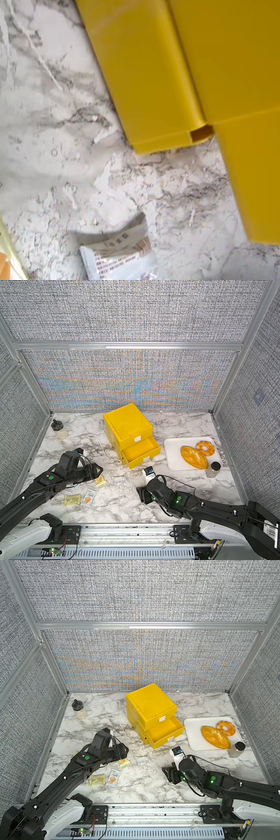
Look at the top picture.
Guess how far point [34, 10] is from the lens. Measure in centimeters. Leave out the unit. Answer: 21.4
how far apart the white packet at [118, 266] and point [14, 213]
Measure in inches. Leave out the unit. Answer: 3.3
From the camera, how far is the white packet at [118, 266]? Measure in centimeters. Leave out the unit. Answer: 20.3
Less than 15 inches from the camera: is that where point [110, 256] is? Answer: Yes.
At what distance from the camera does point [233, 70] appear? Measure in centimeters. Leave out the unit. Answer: 17.8
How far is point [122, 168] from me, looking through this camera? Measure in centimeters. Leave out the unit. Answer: 25.1
